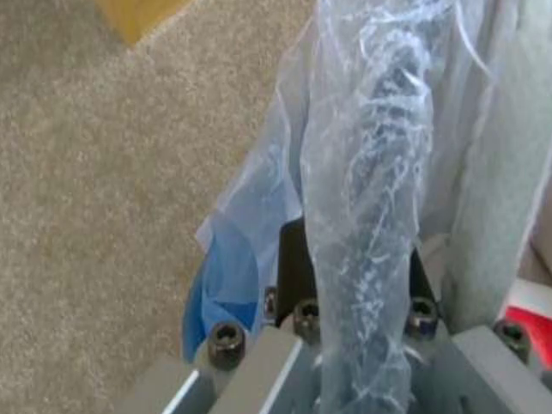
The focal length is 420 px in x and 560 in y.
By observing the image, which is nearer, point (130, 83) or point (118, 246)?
point (118, 246)

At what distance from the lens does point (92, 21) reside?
481 mm

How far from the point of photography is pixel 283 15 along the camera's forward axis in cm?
51.0

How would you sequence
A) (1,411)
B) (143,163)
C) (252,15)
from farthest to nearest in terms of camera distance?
1. (252,15)
2. (143,163)
3. (1,411)

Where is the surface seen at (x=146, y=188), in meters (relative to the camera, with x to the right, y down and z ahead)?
(-0.128, -0.014, 0.426)

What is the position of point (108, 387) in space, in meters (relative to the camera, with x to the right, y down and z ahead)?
(-0.144, 0.117, 0.366)

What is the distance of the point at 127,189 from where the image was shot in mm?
424

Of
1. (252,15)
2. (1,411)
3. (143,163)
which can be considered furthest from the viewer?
(252,15)

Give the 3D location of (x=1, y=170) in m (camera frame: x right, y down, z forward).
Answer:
(-0.264, -0.026, 0.417)

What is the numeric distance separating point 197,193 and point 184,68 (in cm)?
11.6

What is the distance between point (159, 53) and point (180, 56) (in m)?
0.02

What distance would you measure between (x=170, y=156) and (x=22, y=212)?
0.462ft

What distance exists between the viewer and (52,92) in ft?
1.47

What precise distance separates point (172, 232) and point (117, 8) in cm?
18.8

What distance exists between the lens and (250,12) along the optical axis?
506 mm

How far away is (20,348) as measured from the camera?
369 mm

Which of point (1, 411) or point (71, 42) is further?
point (71, 42)

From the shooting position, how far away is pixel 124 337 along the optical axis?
0.38 meters

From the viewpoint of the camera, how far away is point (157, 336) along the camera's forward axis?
383mm

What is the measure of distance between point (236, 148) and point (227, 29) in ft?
0.39

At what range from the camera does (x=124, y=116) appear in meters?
0.45

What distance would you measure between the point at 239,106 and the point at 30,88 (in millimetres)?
215
